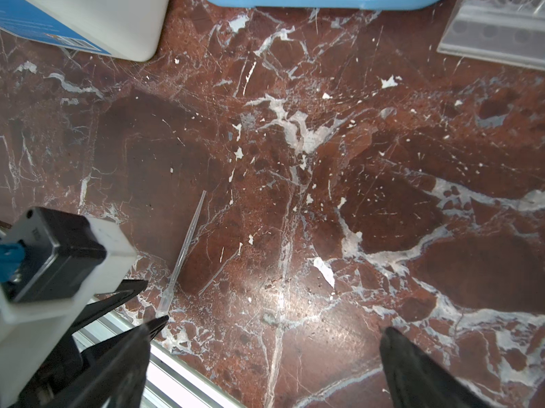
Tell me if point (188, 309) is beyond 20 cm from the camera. yes
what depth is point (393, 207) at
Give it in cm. The depth is 19.4 cm.
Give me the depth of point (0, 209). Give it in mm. Roughly 343 mm from the viewpoint.
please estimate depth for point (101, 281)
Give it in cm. Roughly 12.1 cm.
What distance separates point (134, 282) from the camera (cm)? I'd estimate 21.1 cm.
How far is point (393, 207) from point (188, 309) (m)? Just about 0.223 m.
